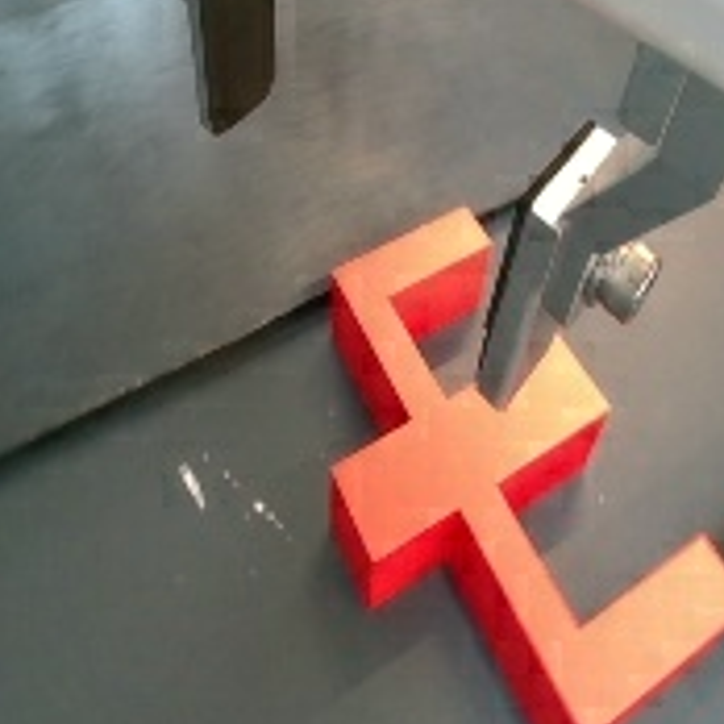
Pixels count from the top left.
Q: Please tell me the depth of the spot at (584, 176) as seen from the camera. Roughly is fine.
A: 107 mm.
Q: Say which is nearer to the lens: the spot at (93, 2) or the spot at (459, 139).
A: The spot at (93, 2).
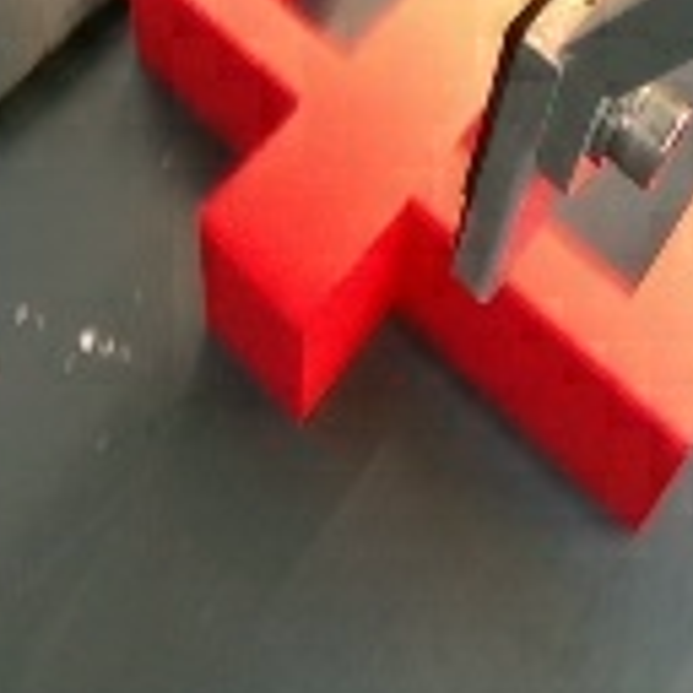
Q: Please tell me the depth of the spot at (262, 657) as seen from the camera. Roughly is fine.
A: 169 mm.
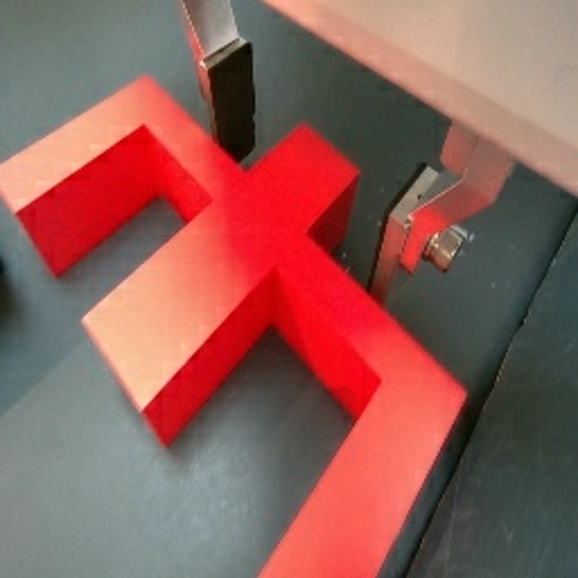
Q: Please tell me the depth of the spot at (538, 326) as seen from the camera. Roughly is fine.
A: 133 mm.
